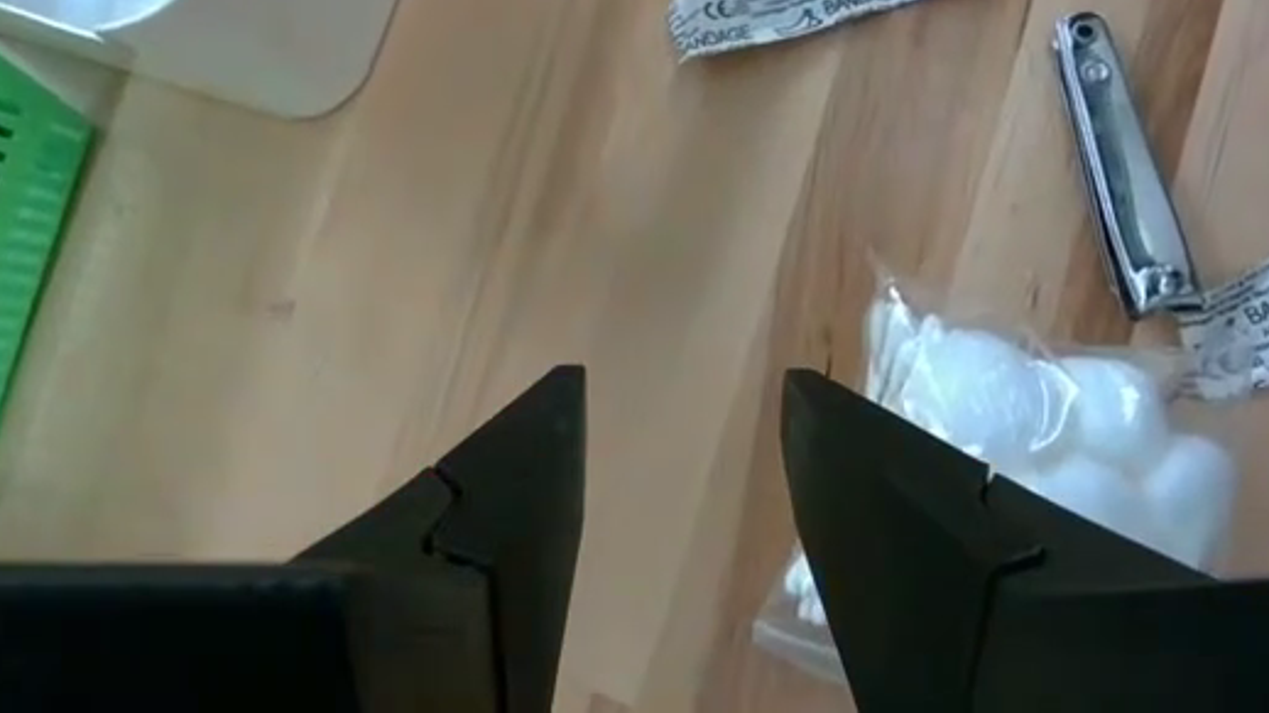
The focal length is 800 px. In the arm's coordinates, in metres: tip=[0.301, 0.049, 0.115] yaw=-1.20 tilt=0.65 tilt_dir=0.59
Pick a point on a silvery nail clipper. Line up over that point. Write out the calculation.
Silvery nail clipper: at (1120, 162)
Going straight down, the gripper lands at: (722, 461)
Offset right in the image ≈ 0.101 m
Offset up in the image ≈ 0.068 m
Image right, in the arm's axes = (cos(yaw), sin(yaw)) = (cos(-1.20), sin(-1.20)) = (0.362, -0.932)
Image up, in the arm's axes = (-sin(yaw), cos(yaw)) = (0.932, 0.362)
Move = offset right × image right + offset up × image up = 0.101 × (0.362, -0.932) + 0.068 × (0.932, 0.362) = (0.100, -0.070) m
New position = tip + move = (0.301, 0.049) + (0.100, -0.070) = (0.401, -0.021) m
Length of the move = √(0.100² + (-0.070)²) = 0.122 m
Lined up before moving (within 0.02 m)? 0.122 ≥ 0.02, so no
